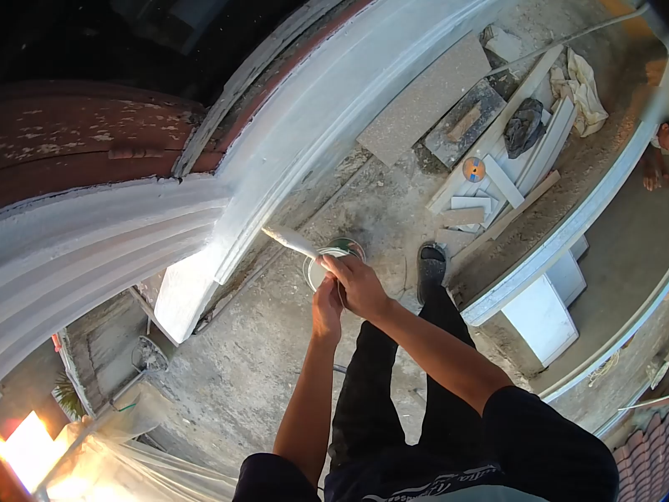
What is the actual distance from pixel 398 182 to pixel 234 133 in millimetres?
665

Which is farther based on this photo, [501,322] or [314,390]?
[501,322]

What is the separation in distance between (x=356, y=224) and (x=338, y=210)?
3.42 inches

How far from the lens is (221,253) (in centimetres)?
53.1

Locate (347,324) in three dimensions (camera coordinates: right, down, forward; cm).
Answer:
(5.6, 33.3, 112.5)

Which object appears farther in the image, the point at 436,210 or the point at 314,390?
the point at 436,210

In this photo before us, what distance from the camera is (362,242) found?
39.16 inches

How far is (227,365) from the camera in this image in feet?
4.554

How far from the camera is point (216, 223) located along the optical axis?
0.509 meters

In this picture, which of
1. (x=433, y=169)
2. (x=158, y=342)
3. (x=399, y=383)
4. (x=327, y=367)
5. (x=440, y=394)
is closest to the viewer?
(x=327, y=367)

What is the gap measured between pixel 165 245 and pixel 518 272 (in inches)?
37.23

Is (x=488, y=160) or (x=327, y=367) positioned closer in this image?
(x=327, y=367)

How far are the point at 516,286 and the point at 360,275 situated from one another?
64.2 centimetres

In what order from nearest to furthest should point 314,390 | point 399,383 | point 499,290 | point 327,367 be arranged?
point 314,390 → point 327,367 → point 499,290 → point 399,383

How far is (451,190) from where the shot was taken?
84.1 cm

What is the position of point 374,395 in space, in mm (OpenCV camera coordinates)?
(97, 362, 567)

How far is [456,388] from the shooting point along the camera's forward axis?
0.323 m

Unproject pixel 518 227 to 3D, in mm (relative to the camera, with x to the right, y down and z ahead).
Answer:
(692, -96, 786)

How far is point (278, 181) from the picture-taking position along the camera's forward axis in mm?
463

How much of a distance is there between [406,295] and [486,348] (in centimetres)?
50.5

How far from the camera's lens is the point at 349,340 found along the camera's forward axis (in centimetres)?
113.3

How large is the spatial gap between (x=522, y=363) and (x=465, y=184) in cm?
94.1

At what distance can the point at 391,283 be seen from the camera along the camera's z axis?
1.020 metres
